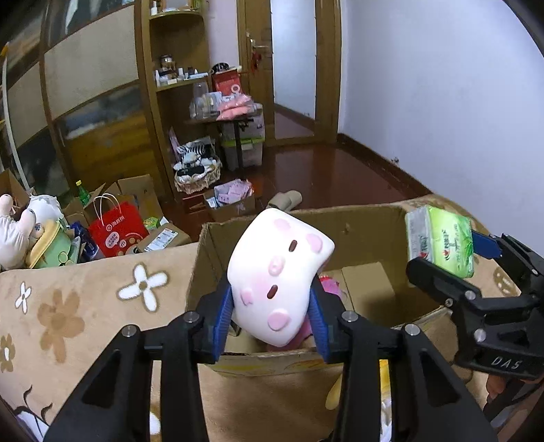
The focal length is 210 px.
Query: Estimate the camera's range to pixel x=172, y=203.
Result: 119.7 centimeters
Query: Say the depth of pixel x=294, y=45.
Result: 134.1 centimeters
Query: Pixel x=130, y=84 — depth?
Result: 73.7 centimeters
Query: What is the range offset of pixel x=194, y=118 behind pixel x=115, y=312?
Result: 73.9 centimeters
